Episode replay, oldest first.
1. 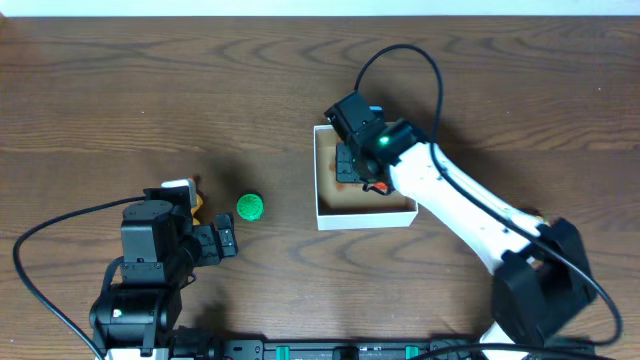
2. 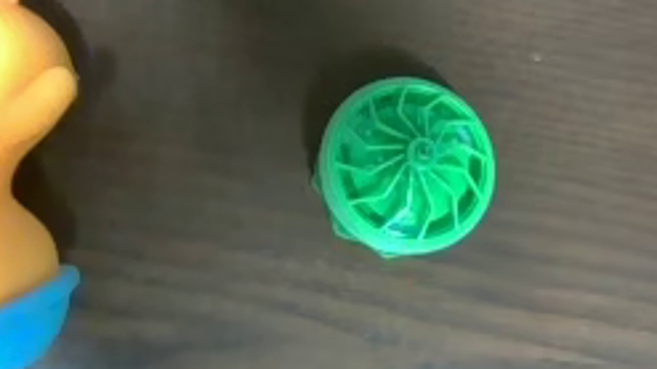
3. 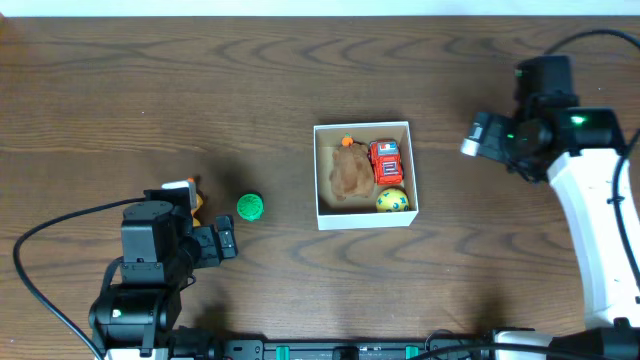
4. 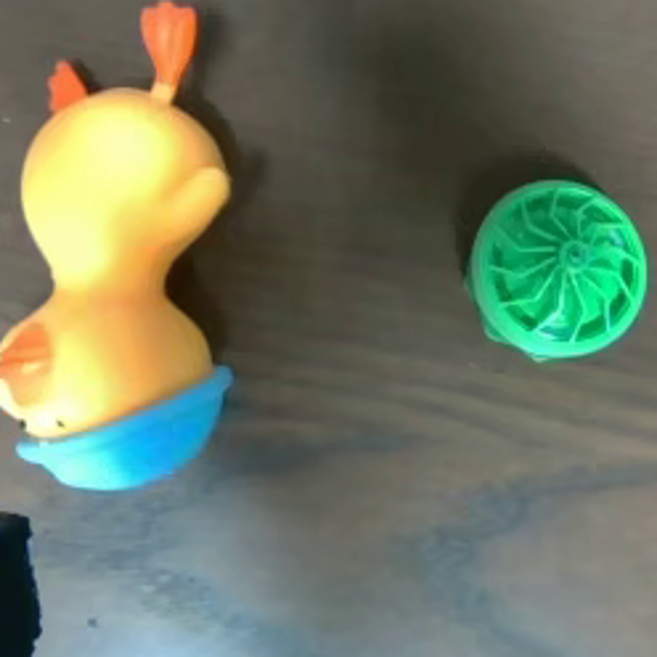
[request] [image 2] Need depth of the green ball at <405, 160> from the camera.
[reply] approx. 0.243 m
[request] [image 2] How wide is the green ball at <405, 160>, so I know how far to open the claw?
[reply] approx. 0.053 m
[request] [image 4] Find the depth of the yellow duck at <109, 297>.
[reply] approx. 0.212 m
